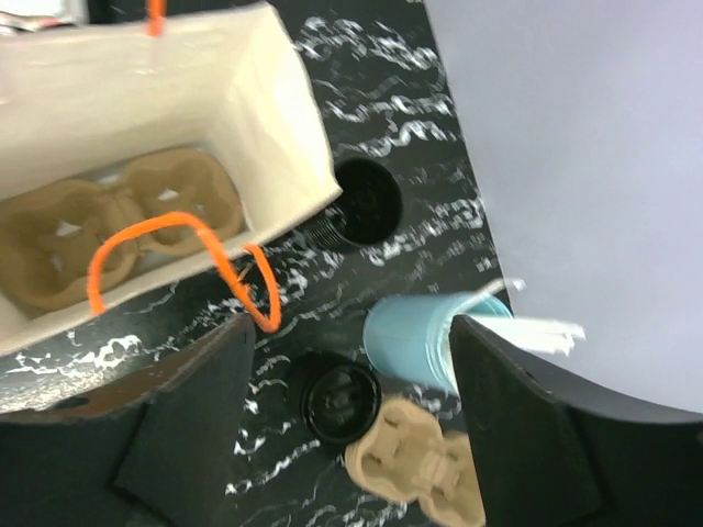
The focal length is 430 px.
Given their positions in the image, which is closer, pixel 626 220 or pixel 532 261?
pixel 626 220

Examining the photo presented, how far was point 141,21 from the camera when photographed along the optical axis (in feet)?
1.505

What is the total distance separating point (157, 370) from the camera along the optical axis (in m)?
0.095

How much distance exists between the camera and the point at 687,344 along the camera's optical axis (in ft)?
1.511

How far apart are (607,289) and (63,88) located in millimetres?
565

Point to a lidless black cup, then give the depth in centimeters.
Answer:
(365,200), 46.9 centimeters

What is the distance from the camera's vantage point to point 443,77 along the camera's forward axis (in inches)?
25.26

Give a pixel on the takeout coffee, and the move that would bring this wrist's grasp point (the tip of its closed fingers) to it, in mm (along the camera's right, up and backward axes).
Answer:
(342, 399), offset (-13, -122, -314)

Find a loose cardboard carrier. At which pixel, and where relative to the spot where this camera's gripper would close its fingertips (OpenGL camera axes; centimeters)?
[412, 467], offset (6.9, -21.6, -35.6)

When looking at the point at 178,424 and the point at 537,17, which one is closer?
the point at 178,424

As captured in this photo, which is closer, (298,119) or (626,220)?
(298,119)

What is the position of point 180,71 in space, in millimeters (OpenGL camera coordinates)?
(-112, 125, -272)

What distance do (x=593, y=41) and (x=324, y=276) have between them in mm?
392

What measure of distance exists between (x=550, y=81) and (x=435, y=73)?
7.34 inches

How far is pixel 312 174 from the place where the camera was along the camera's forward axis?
0.844 feet

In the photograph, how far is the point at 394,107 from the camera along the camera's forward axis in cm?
59.8

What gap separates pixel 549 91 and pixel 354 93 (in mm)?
242

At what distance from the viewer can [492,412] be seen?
10.6cm

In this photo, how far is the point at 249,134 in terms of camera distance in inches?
13.44

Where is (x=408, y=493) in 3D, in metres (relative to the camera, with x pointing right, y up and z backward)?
(0.059, -0.257, -0.487)
